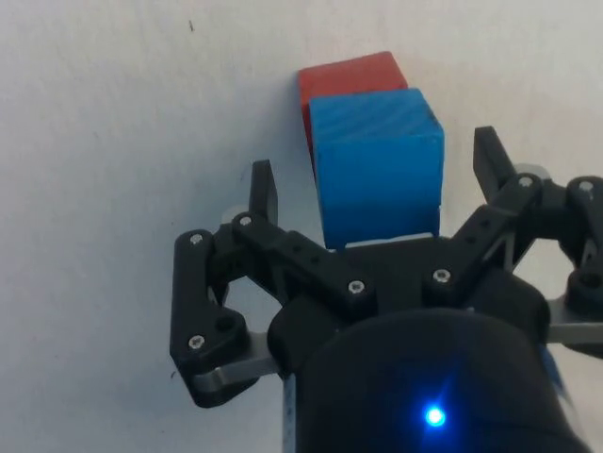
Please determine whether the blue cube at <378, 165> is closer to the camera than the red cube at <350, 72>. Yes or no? yes
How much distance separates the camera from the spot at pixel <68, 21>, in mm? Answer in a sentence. The z-distance from the camera to the spot at pixel <68, 21> is 280 mm.
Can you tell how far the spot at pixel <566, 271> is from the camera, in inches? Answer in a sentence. Looking through the camera, the spot at pixel <566, 271> is about 14.9 in away.
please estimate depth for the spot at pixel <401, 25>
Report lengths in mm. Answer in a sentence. From the viewpoint of this photo, the spot at pixel <401, 25> is 287 mm away.
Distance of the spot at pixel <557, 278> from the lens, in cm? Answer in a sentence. The spot at pixel <557, 278> has a depth from the camera of 38.2 cm.
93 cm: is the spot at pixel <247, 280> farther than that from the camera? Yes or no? no
